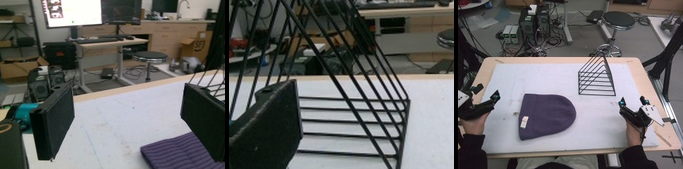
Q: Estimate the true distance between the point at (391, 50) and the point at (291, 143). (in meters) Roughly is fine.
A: 1.9
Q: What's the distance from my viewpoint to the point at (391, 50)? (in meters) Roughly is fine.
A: 1.9
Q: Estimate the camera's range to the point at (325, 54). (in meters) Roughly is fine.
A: 1.9
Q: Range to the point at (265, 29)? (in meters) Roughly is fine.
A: 3.4
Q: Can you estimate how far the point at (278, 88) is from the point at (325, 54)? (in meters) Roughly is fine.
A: 1.8
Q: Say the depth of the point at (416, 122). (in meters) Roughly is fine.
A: 0.3
